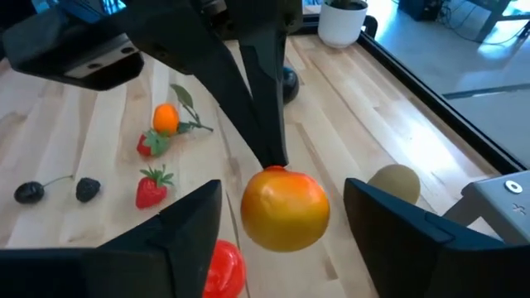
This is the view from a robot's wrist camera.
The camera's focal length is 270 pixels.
Using camera axes x right, y down, z forward, what displacement in cm would take the gripper's fingertips to the leaf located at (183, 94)?
-12.1, -9.1, 26.5
